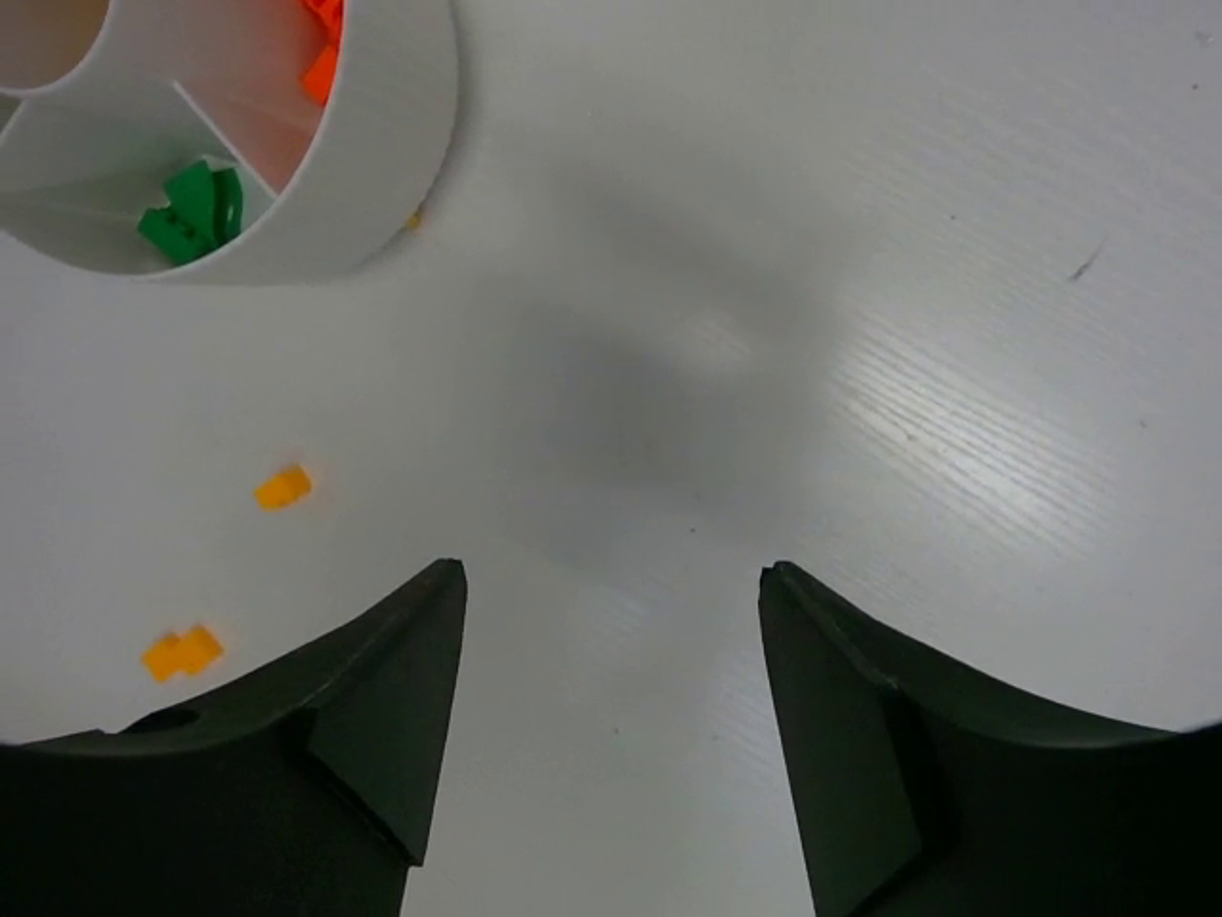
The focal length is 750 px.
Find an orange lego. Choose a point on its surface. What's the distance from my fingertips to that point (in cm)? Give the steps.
Where the fingertips would meet: pixel (610, 577), depth ~ 14.9 cm
Orange lego: pixel (291, 486), depth ~ 31.3 cm
Ahead = object depth - fingertip depth = 31.3 - 14.9 = 16.4 cm
Right of the fingertips ~ -13.7 cm
Down from the fingertips ~ -1.4 cm
Distance = sqrt(ahead**2 + right**2 + down**2) = sqrt(16.4**2 + (-13.7)**2 + (-1.4)**2) = 21.4 cm
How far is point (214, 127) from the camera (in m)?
0.202
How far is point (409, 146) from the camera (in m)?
0.236
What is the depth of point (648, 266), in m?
0.276
